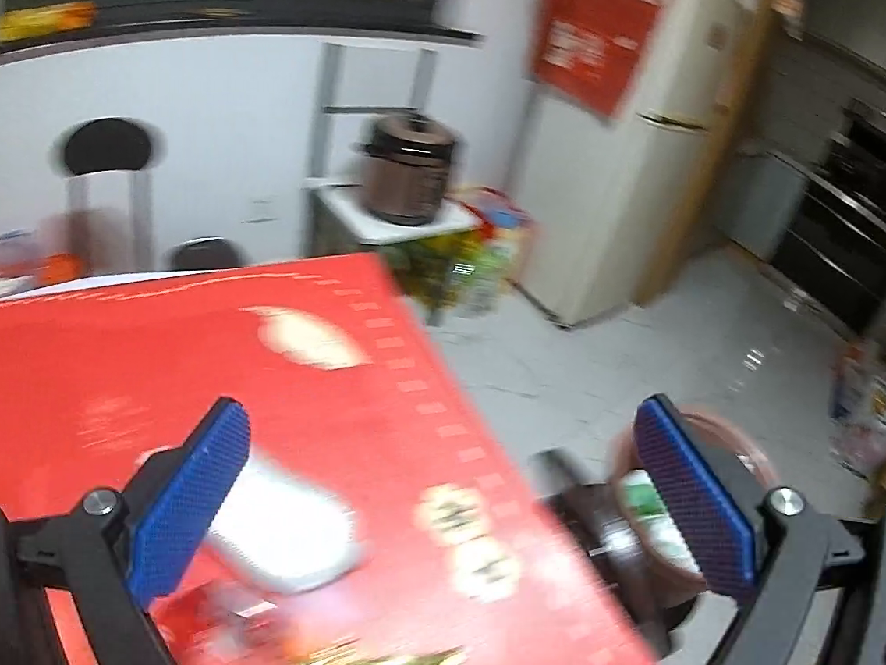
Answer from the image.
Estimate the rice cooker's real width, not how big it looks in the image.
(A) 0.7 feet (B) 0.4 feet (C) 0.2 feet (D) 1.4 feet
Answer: A
